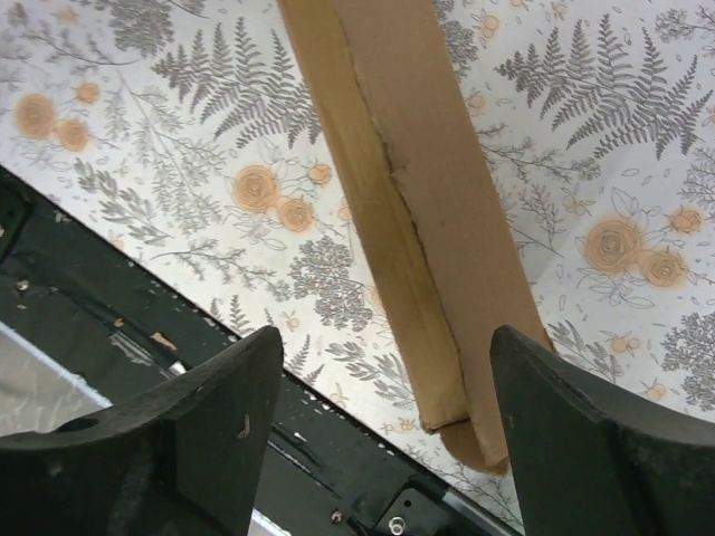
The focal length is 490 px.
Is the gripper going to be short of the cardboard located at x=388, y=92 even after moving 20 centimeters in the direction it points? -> no
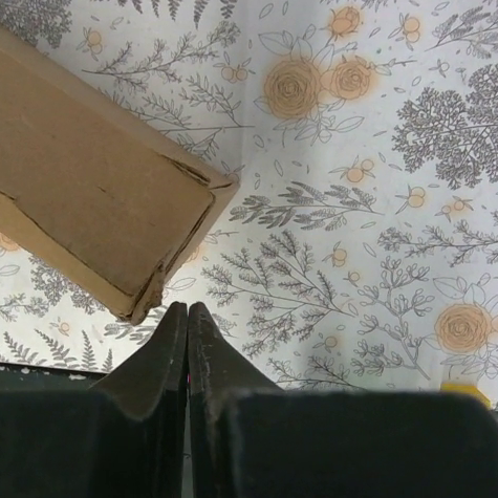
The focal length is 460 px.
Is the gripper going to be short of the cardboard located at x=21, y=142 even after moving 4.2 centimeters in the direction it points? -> yes
